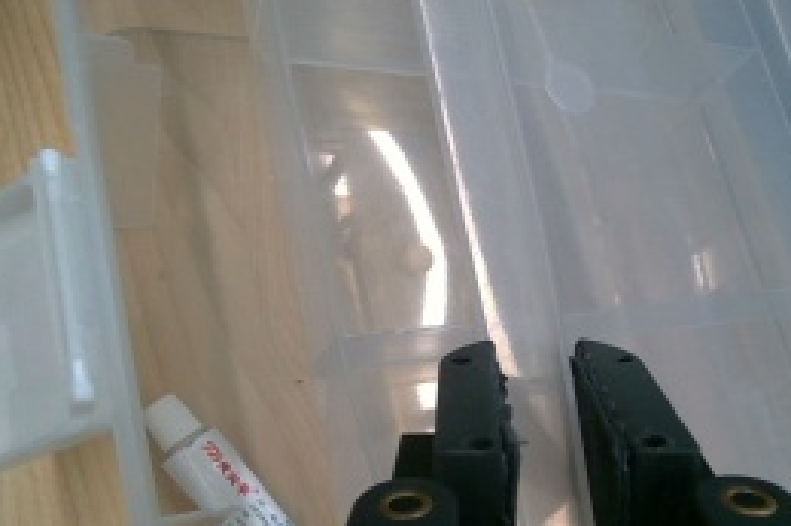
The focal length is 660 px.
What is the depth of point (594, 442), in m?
0.093
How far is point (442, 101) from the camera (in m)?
0.153
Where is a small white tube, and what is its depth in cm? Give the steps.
Pixel: (205, 463)
Edges: (210, 509), (253, 474)
Apparent size = sqrt((253 - 210)**2 + (509 - 474)**2) = 55 px
Physical size ~ 1.8 cm
Depth = focal length * physical size / apparent size = 660 * 1.8 / 55 = 21.6 cm
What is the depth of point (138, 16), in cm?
27.9
